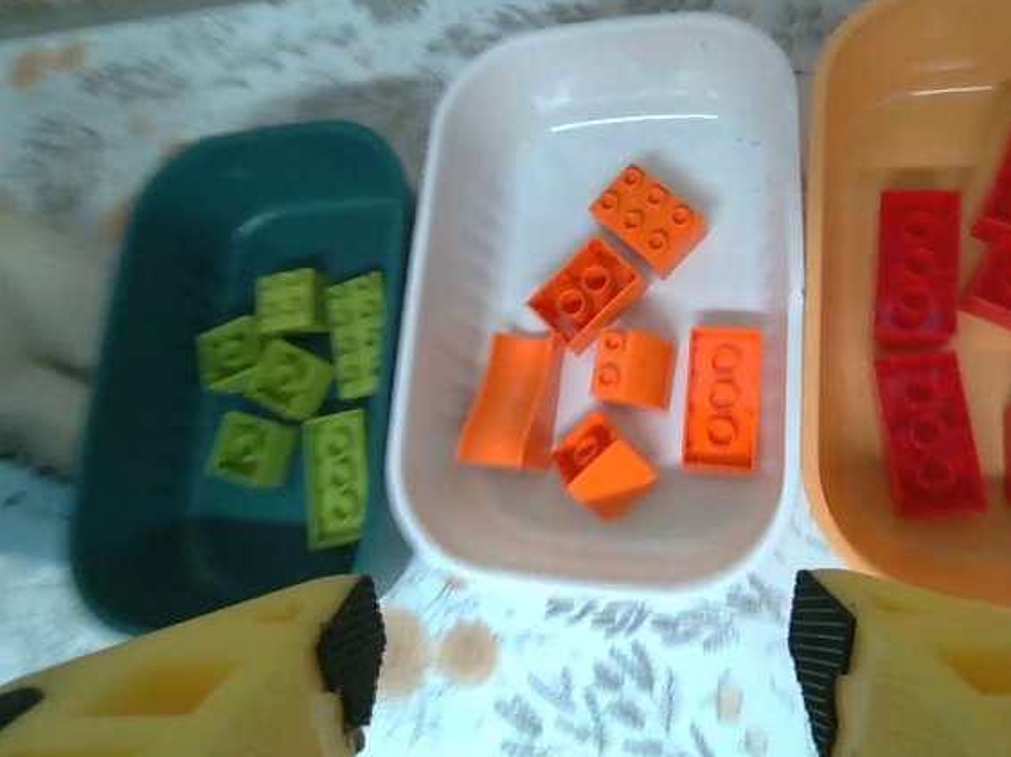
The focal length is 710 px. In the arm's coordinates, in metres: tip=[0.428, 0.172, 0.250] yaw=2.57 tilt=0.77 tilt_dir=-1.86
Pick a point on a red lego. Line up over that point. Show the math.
Red lego: pixel (930, 452)
Going straight down, the gripper lands at: (711, 570)
Offset right in the picture ≈ 0.085 m
Offset up in the picture ≈ 0.043 m
Picture right, in the arm's axes = (cos(yaw), sin(yaw)) = (cos(2.57), sin(2.57)) = (-0.841, 0.541)
Picture up, in the arm's axes = (-sin(yaw), cos(yaw)) = (-0.541, -0.841)
Move = offset right × picture right + offset up × picture up = 0.085 × (-0.841, 0.541) + 0.043 × (-0.541, -0.841) = (-0.095, 0.010) m
Goal = tip + move = (0.428, 0.172) + (-0.095, 0.010) = (0.333, 0.182) m
Length of the move = √((-0.095)² + 0.010²) = 0.096 m
Lined up already (within 0.02 m)? 0.096 ≥ 0.02, so no
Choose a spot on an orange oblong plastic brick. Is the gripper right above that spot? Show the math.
Orange oblong plastic brick: pixel (508, 430)
Going straight down, the gripper lands at: (711, 570)
Offset right in the picture ≈ -0.090 m
Offset up in the picture ≈ 0.061 m
Picture right, in the arm's axes = (cos(yaw), sin(yaw)) = (cos(2.57), sin(2.57)) = (-0.841, 0.541)
Picture up, in the arm's axes = (-sin(yaw), cos(yaw)) = (-0.541, -0.841)
Move = offset right × picture right + offset up × picture up = -0.090 × (-0.841, 0.541) + 0.061 × (-0.541, -0.841) = (0.043, -0.100) m
Goal = tip + move = (0.428, 0.172) + (0.043, -0.100) = (0.471, 0.072) m
Length of the move = √(0.043² + (-0.100)²) = 0.109 m
Lined up (within 0.02 m)? 0.109 ≥ 0.02, so no
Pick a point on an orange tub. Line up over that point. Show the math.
Orange tub: pixel (923, 74)
Going straight down, the gripper lands at: (711, 570)
Offset right in the picture ≈ 0.105 m
Offset up in the picture ≈ 0.204 m
Picture right, in the arm's axes = (cos(yaw), sin(yaw)) = (cos(2.57), sin(2.57)) = (-0.841, 0.541)
Picture up, in the arm's axes = (-sin(yaw), cos(yaw)) = (-0.541, -0.841)
Move = offset right × picture right + offset up × picture up = 0.105 × (-0.841, 0.541) + 0.204 × (-0.541, -0.841) = (-0.199, -0.115) m
Goal = tip + move = (0.428, 0.172) + (-0.199, -0.115) = (0.229, 0.057) m
Length of the move = √((-0.199)² + (-0.115)²) = 0.230 m
Lined up already (within 0.02 m)? 0.230 ≥ 0.02, so no
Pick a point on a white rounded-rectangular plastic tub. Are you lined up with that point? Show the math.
White rounded-rectangular plastic tub: pixel (688, 96)
Going straight down, the gripper lands at: (711, 570)
Offset right in the picture ≈ 0.001 m
Offset up in the picture ≈ 0.218 m
Picture right, in the arm's axes = (cos(yaw), sin(yaw)) = (cos(2.57), sin(2.57)) = (-0.841, 0.541)
Picture up, in the arm's axes = (-sin(yaw), cos(yaw)) = (-0.541, -0.841)
Move = offset right × picture right + offset up × picture up = 0.001 × (-0.841, 0.541) + 0.218 × (-0.541, -0.841) = (-0.119, -0.183) m
Goal = tip + move = (0.428, 0.172) + (-0.119, -0.183) = (0.309, -0.011) m
Length of the move = √((-0.119)² + (-0.183)²) = 0.218 m
Lined up (within 0.02 m)? 0.218 ≥ 0.02, so no
